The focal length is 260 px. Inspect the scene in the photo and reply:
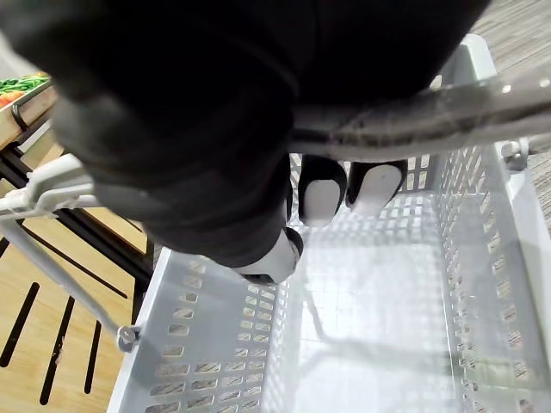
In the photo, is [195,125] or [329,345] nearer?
[195,125]

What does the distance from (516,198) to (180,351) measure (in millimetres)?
269

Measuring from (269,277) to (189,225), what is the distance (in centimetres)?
5.3

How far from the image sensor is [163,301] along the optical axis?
22.9 centimetres

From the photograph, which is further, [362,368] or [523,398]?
[362,368]

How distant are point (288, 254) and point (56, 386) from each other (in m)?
0.59

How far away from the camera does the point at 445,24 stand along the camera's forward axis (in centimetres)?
5.0

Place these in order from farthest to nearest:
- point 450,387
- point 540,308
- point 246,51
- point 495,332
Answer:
point 450,387
point 495,332
point 540,308
point 246,51

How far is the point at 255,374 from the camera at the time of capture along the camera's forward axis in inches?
12.37

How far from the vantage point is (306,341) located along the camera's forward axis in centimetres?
32.7

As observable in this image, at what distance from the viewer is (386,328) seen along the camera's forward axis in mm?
306

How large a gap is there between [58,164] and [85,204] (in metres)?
0.02

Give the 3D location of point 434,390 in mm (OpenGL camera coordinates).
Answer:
(168, -176, -263)

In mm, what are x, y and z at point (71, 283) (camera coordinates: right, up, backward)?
(-129, -44, -170)

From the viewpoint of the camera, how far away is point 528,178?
0.14 meters

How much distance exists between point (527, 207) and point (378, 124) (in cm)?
12.5

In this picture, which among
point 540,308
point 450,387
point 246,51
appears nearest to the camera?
point 246,51

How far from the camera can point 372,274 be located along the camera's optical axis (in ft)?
1.10

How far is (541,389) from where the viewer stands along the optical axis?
0.351 feet

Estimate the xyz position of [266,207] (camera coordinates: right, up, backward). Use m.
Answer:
(-0.001, 0.002, -0.071)

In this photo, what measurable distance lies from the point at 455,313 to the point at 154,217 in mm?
322

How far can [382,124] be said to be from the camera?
0.202 ft
